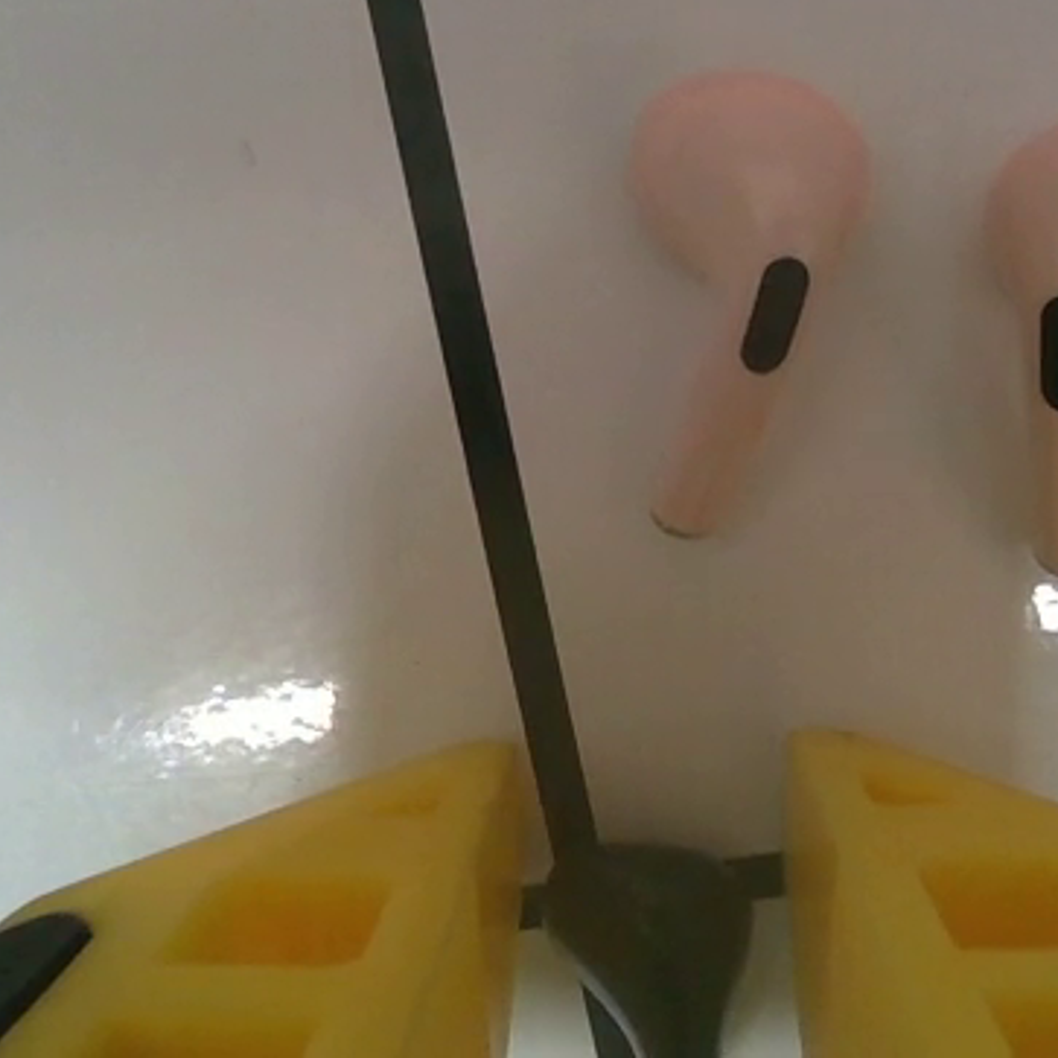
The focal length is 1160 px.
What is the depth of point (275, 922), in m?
0.072
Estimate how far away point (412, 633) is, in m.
0.093
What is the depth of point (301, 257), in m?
0.088
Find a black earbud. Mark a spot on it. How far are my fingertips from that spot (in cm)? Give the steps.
Where the fingertips would meet: pixel (654, 795), depth ≈ 9.3 cm
Black earbud: pixel (648, 957), depth ≈ 8.8 cm
Forward = object depth − fingertip depth = 8.8 − 9.3 = -0.5 cm
Right of the fingertips ≈ -0.1 cm
Down from the fingertips ≈ 1.1 cm
Distance = √(forward² + right² + down²) = √((-0.5)² + (-0.1)² + 1.1²) = 1.2 cm
